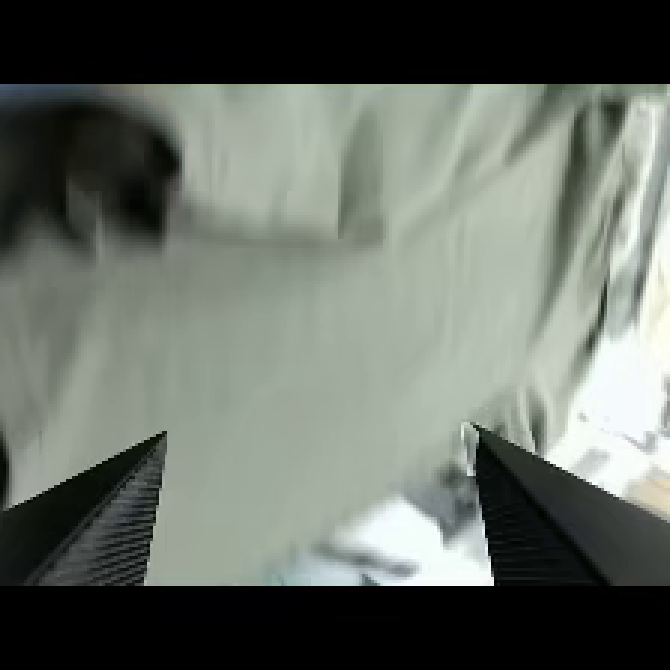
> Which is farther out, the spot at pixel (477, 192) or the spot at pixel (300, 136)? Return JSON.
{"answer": "spot at pixel (477, 192)"}
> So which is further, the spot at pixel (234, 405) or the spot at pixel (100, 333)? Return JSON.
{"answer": "spot at pixel (234, 405)"}
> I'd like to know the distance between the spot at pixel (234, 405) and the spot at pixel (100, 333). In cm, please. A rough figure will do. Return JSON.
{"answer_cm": 9}
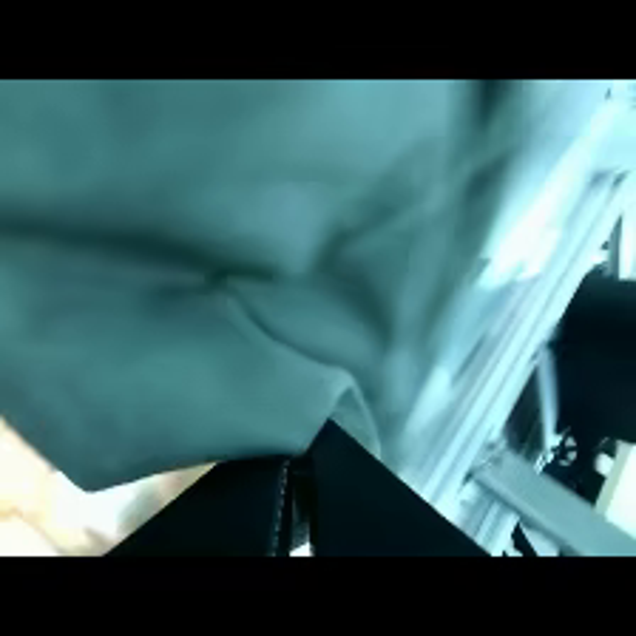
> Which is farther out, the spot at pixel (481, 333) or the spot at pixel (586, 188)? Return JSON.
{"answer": "spot at pixel (586, 188)"}
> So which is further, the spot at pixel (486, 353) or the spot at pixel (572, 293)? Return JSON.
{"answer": "spot at pixel (572, 293)"}
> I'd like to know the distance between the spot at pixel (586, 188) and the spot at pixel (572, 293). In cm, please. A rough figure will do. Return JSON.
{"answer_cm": 9}
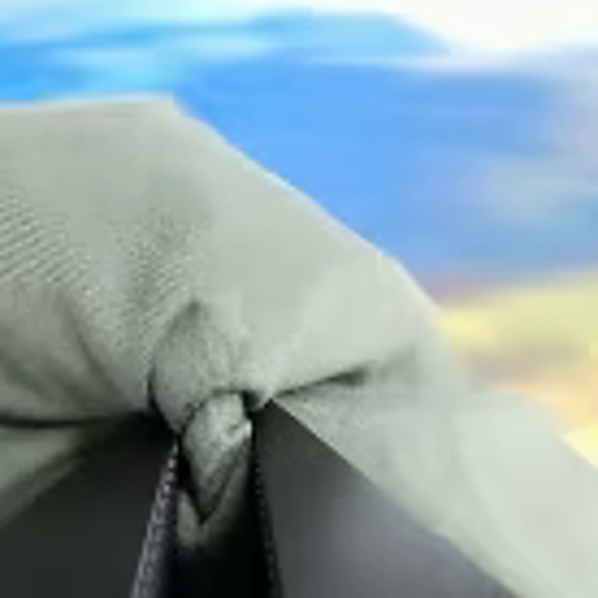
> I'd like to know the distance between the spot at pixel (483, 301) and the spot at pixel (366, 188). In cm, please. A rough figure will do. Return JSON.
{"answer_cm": 7}
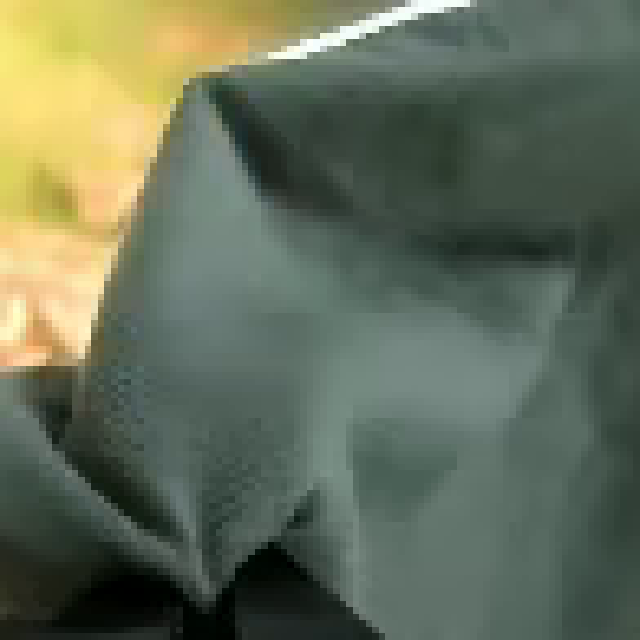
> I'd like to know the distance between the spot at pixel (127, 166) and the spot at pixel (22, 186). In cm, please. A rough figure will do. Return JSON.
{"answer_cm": 5}
